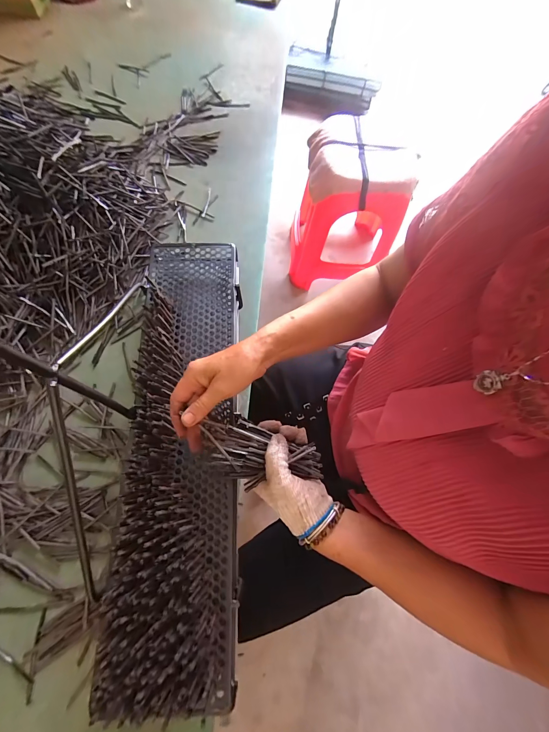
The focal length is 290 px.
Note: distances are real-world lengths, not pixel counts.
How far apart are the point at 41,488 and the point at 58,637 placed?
192mm

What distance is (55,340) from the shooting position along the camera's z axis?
0.503m

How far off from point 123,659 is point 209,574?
0.334ft

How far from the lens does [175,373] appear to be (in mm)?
416

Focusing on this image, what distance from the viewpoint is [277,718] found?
77.5 centimetres

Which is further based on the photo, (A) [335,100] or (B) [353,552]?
(A) [335,100]

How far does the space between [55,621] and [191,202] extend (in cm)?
75.7

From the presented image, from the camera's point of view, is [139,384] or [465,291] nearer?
[465,291]

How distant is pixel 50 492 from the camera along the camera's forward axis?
420 millimetres

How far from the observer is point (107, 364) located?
50.4 centimetres

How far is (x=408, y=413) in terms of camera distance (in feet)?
0.904

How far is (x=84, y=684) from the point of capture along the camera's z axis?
1.129 feet

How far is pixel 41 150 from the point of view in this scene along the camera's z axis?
0.510m

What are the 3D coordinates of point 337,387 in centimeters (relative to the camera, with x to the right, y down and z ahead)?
(10.6, 3.8, 49.7)

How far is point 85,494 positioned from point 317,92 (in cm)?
236.9

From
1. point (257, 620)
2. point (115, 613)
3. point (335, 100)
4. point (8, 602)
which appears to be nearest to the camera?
point (115, 613)

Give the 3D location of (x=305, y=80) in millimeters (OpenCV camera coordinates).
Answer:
(179, -1650, 1750)

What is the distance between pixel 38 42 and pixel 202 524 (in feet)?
4.790

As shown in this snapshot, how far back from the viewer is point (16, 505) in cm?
41.0

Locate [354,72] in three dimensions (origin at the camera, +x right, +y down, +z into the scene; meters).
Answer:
(0.550, -2.026, 2.098)

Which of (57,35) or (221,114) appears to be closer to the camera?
(221,114)

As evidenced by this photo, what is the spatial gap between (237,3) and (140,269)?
1.136m

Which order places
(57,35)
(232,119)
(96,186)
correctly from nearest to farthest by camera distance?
(96,186)
(232,119)
(57,35)
